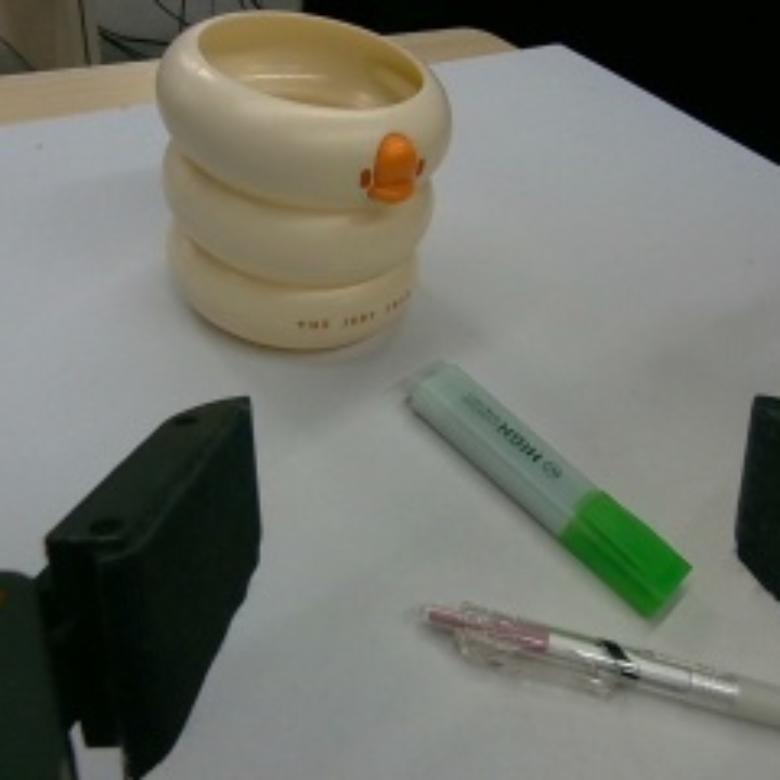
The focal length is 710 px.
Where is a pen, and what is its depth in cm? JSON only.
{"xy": [658, 671], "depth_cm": 21.2}
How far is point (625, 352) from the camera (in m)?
0.333
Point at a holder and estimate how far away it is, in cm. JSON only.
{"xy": [303, 180], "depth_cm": 22.2}
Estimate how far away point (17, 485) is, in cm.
21.7
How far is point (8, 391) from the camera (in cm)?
24.0
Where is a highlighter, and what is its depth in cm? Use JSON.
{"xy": [547, 482], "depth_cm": 24.7}
